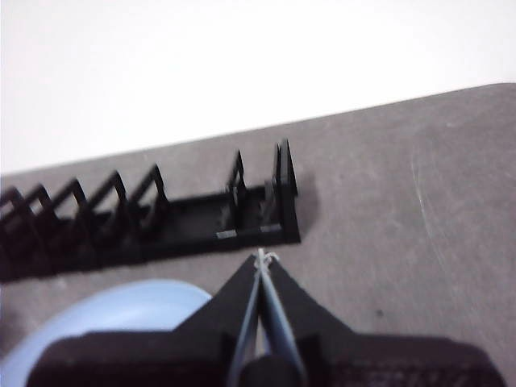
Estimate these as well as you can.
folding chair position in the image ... folding chair not visible
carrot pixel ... not found
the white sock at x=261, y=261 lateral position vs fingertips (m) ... no white sock in this image
